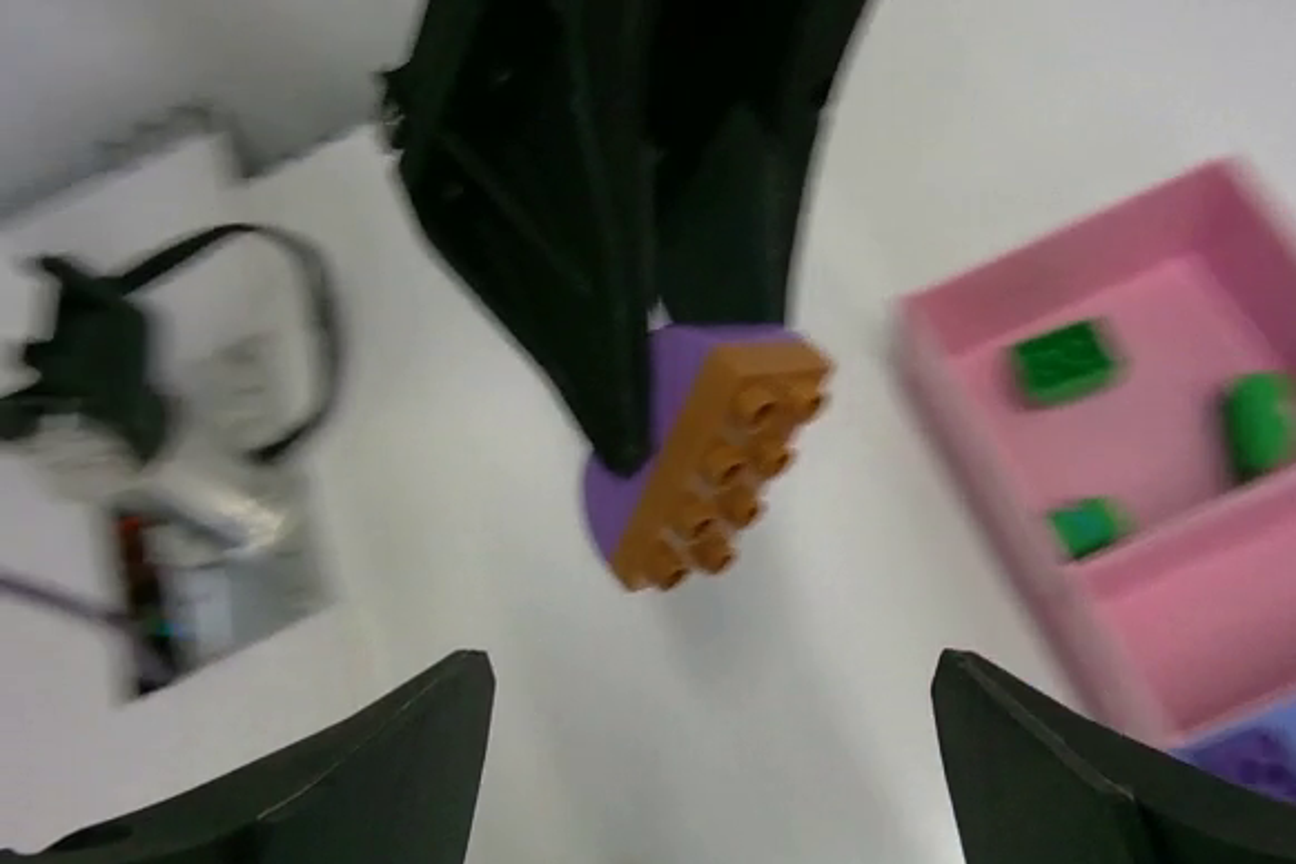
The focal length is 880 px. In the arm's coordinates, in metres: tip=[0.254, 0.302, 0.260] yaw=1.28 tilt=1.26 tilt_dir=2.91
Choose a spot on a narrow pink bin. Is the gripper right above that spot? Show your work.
Narrow pink bin: at (1243, 595)
Going straight down, the gripper lands at: (828, 822)
Gap right in the picture ≈ 0.195 m
Gap up in the picture ≈ 0.093 m
Picture right, in the arm's axes = (cos(yaw), sin(yaw)) = (cos(1.28), sin(1.28)) = (0.287, 0.958)
Picture up, in the arm's axes = (-sin(yaw), cos(yaw)) = (-0.958, 0.287)
Move = gap right × picture right + gap up × picture up = 0.195 × (0.287, 0.958) + 0.093 × (-0.958, 0.287) = (-0.033, 0.214) m
New position = tip + move = (0.254, 0.302) + (-0.033, 0.214) = (0.221, 0.516) m
Distance to move = √((-0.033)² + 0.214²) = 0.217 m
Lined up (within 0.02 m)? 0.217 ≥ 0.02, so no
